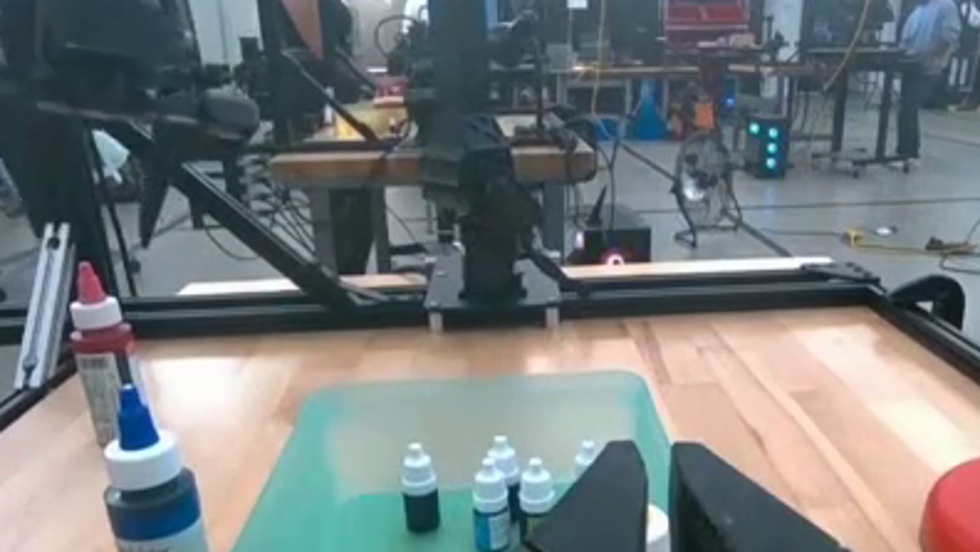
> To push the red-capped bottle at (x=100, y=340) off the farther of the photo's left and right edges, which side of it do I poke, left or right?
left
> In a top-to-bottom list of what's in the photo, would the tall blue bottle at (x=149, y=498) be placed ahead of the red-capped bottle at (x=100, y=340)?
no
